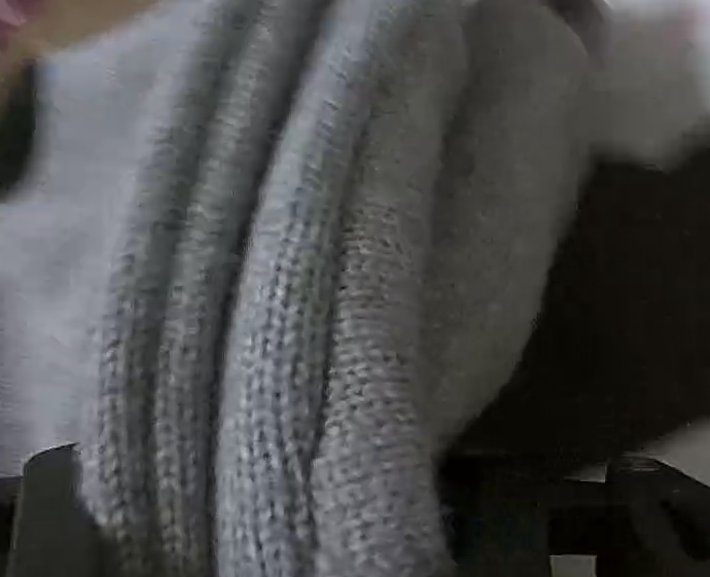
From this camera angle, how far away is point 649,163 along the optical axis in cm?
19.4

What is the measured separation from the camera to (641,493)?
0.086m

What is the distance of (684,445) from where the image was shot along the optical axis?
15.2 cm

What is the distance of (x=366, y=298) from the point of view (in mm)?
89

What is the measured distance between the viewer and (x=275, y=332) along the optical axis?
0.279 ft

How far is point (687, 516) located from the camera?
8.2cm

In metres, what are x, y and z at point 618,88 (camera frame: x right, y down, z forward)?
(0.079, -0.058, 0.214)

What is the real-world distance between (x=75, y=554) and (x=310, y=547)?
24 mm

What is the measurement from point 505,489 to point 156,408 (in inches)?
1.63

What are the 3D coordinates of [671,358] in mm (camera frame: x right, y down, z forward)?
(72, 16, 165)

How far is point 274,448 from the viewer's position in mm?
80

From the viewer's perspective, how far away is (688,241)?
176 mm

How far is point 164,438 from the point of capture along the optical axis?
3.26 inches

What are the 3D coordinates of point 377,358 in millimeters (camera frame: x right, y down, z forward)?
(3, 8, 86)

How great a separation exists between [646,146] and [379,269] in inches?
5.38
